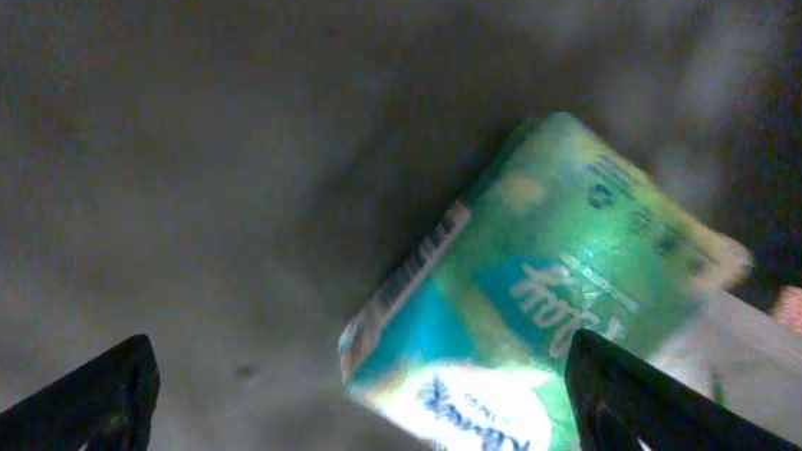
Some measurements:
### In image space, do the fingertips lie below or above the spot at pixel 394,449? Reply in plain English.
In the picture, the fingertips are above the spot at pixel 394,449.

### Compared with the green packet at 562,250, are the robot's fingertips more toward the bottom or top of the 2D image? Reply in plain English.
The robot's fingertips are closer to the bottom edge than the green packet at 562,250.

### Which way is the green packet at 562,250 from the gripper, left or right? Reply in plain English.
For alignment with the green packet at 562,250, the direction of travel is right.

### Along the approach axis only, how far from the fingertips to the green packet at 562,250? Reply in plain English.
Moving straight along its axis, the tool tip reaches the level of the green packet at 562,250 after 0.7cm.

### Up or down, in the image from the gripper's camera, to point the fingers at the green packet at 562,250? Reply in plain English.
In the camera picture, the vertical way to aim at the green packet at 562,250 is up.

